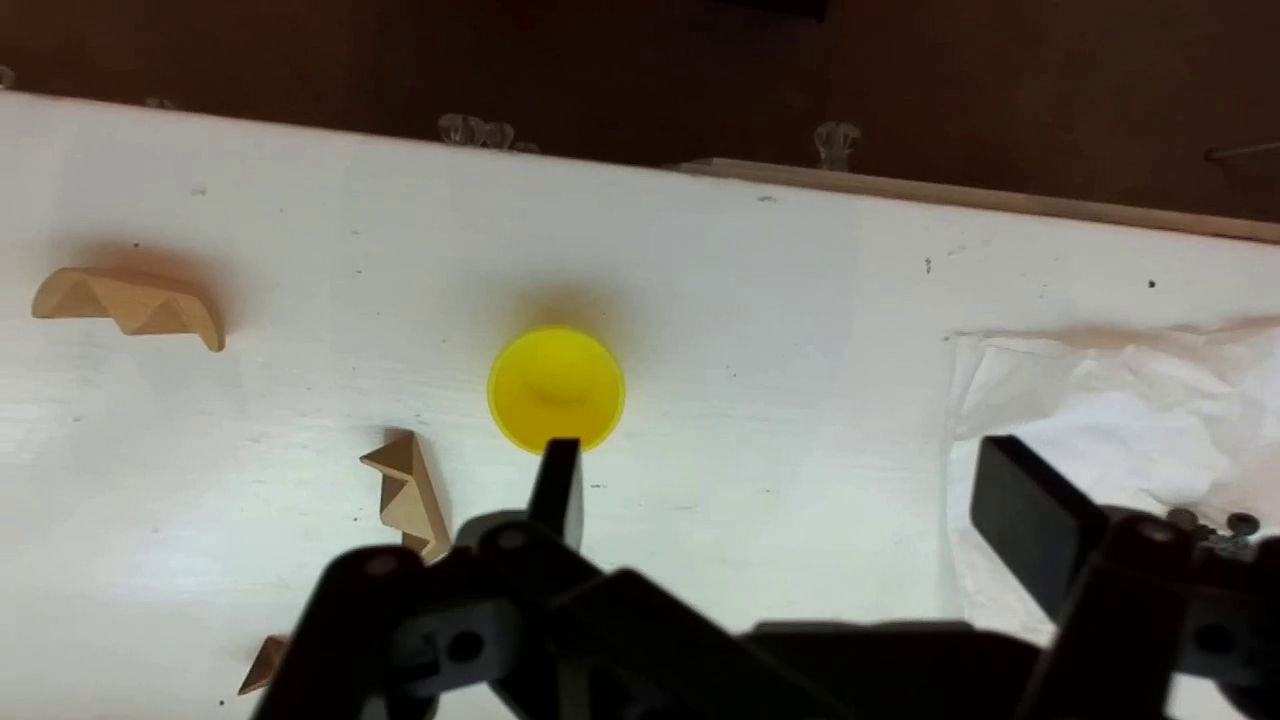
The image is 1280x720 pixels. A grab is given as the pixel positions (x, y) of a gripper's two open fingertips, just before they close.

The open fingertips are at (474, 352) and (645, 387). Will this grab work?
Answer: Yes

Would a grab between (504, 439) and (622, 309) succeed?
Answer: Yes

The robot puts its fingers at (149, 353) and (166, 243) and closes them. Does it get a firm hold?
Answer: Yes

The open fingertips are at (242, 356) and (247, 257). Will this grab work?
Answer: No

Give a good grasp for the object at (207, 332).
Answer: [[150, 346], [159, 251]]

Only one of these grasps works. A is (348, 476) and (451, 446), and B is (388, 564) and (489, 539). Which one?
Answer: A

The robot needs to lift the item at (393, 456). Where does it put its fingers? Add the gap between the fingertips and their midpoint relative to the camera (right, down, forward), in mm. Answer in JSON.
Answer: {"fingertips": [[363, 499], [455, 480]], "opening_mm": 46, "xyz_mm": [-114, 60, 354]}

